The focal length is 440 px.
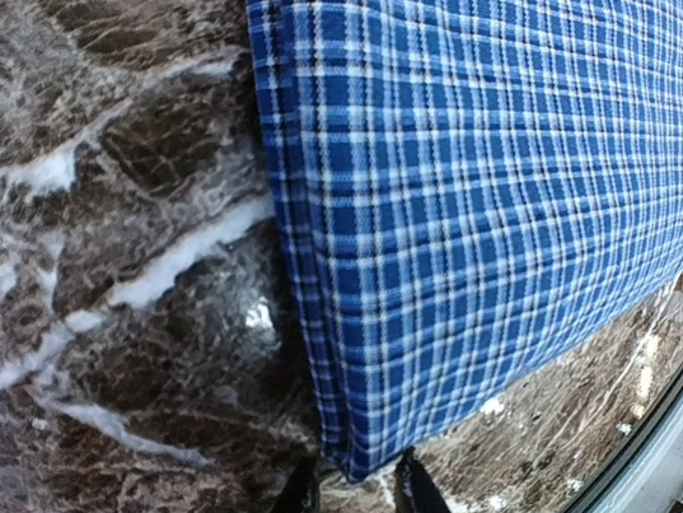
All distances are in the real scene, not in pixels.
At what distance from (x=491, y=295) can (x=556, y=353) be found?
4.5cm

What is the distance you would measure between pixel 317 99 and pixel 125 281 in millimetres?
44

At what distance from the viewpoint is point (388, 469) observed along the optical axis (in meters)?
0.109

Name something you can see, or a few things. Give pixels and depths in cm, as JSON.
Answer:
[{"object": "shirt", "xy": [500, 163], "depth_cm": 9.1}]

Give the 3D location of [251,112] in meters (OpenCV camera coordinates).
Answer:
(-0.016, -0.025, 0.072)

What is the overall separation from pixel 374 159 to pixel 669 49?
0.151 metres

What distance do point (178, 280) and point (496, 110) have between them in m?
0.075

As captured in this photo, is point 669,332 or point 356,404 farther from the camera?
point 669,332

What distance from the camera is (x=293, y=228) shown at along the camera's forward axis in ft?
0.247

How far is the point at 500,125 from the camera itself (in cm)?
9.1

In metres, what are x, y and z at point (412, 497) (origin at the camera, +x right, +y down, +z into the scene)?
(0.013, 0.046, 0.073)

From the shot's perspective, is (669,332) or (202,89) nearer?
(202,89)

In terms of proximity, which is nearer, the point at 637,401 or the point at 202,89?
the point at 202,89

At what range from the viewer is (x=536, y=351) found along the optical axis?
107 millimetres

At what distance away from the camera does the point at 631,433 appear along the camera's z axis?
0.226 m

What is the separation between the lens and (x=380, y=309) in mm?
78

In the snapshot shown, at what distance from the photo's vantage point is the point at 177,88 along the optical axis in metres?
0.065

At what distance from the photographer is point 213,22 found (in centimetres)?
6.4
